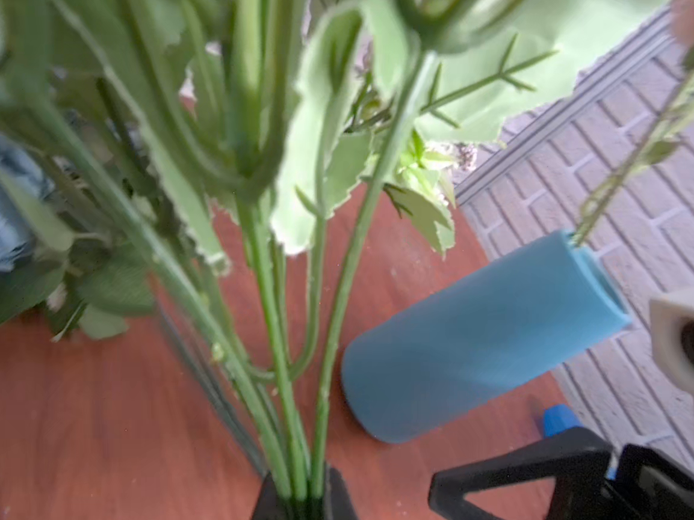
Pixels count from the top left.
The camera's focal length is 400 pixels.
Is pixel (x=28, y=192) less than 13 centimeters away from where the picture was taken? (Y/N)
N
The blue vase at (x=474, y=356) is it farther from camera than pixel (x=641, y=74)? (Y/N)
N
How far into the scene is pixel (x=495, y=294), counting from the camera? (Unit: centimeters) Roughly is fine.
30 centimeters
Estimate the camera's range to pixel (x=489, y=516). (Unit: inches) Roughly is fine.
7 inches
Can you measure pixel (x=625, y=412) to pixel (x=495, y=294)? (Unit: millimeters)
592 millimeters
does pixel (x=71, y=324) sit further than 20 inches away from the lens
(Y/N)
N
